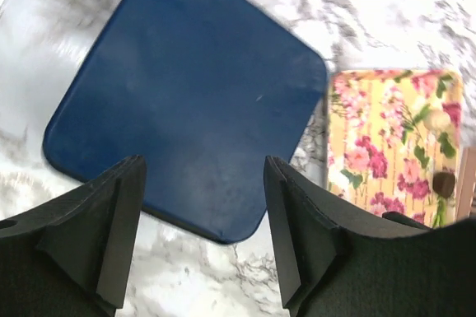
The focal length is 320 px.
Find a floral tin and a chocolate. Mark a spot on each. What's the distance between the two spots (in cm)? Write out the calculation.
Floral tin: at (394, 118), depth: about 40.5 cm
Chocolate: at (443, 184), depth: about 42.5 cm
Difference across the image: about 11.7 cm
Depth difference = 42.5 - 40.5 = 2.0 cm
Distance = sqrt(difference across the image^2 + depth difference^2) = sqrt(11.7^2 + 2.0^2) = 11.9 cm
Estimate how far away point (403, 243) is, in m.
0.043
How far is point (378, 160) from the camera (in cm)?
40.1
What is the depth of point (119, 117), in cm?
23.1
